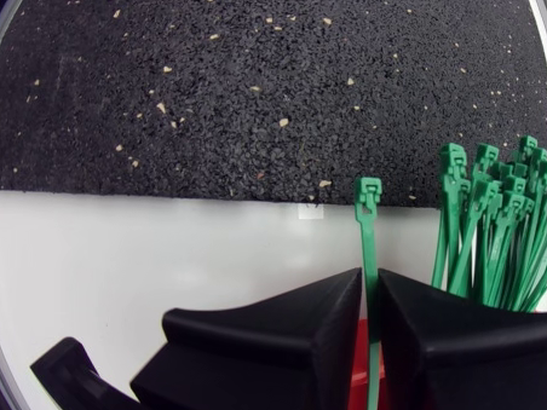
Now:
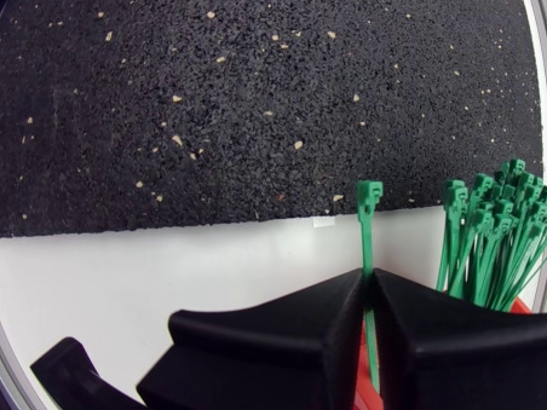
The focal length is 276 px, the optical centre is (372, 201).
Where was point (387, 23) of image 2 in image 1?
[387, 15]
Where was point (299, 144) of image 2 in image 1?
[284, 122]
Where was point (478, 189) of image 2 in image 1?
[481, 160]
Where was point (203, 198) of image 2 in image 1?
[178, 168]
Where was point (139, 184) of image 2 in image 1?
[119, 148]
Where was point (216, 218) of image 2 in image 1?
[187, 190]
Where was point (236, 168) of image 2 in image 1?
[215, 140]
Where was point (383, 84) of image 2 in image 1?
[380, 71]
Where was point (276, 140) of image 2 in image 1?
[260, 116]
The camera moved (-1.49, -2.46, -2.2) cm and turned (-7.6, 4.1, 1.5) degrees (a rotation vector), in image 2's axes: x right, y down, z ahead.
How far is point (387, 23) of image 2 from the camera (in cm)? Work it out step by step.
Match in image 1: (387, 15)
Lens distortion: too large to triangulate
Depth ≈ 16.4 cm
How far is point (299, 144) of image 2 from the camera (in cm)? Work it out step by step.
Match in image 1: (284, 122)
Lens distortion: too large to triangulate
Depth ≈ 14.1 cm
